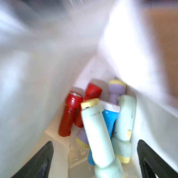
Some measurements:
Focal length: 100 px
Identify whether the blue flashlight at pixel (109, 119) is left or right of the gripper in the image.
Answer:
right
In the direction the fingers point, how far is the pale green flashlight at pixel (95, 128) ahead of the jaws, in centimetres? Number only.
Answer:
5.9
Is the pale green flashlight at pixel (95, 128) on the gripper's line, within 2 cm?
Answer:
No
